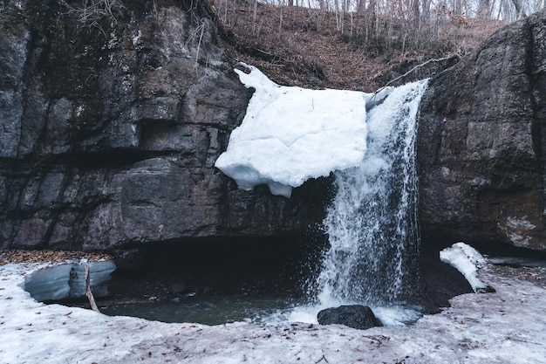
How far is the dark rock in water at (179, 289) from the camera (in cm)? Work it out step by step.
Edges: (171, 290), (186, 287)
Real span ≈ 36.6 cm
Apparent span = √((186 − 171)² + (290 − 287)²) = 15 px
Focal length ≈ 340 px
Depth = focal length × real span / apparent span = 340 × 36.6 / 15 = 829.6 cm
